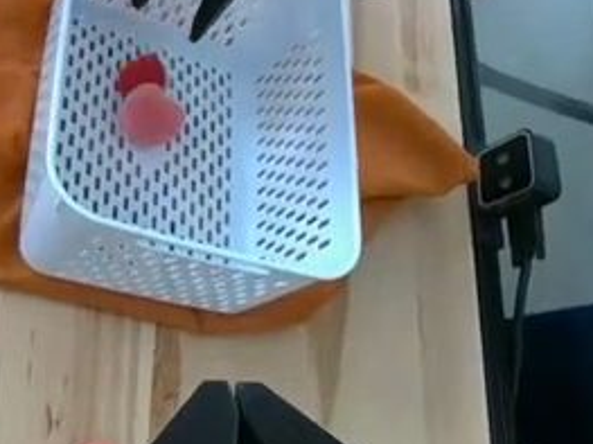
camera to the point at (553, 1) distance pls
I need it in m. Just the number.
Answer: 2.47
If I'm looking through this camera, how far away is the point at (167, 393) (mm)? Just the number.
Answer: 369
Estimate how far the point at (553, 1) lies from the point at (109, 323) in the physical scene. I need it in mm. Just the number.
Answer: 2387
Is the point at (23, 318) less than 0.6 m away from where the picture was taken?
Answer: yep
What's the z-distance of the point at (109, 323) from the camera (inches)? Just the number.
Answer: 14
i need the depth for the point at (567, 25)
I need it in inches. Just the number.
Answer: 97
